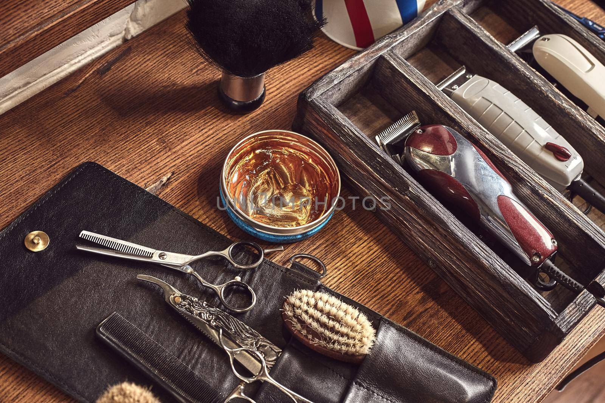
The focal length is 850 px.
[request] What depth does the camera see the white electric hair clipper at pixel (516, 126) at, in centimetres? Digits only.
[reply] 78.7
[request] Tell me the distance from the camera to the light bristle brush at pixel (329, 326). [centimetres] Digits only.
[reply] 68.4
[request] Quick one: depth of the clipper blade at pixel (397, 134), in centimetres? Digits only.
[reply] 79.8
